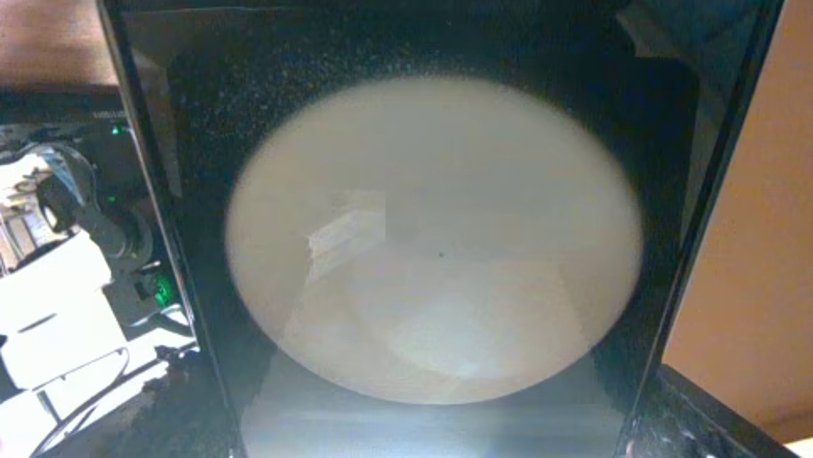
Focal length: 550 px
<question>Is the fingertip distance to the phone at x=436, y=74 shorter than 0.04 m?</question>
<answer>Nope</answer>
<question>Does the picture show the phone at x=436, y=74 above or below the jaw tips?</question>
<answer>Above</answer>
